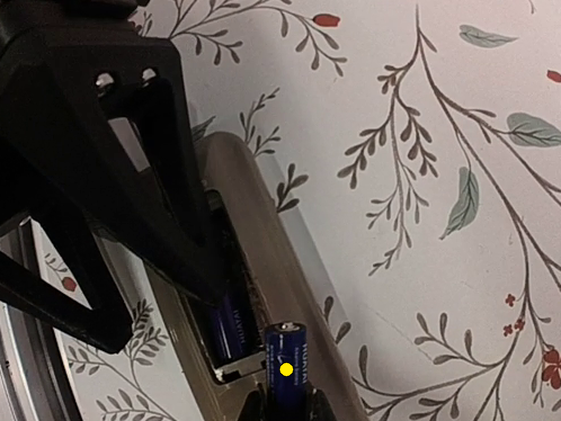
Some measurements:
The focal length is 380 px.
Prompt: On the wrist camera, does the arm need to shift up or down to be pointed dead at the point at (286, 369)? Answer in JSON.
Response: {"value": "up"}

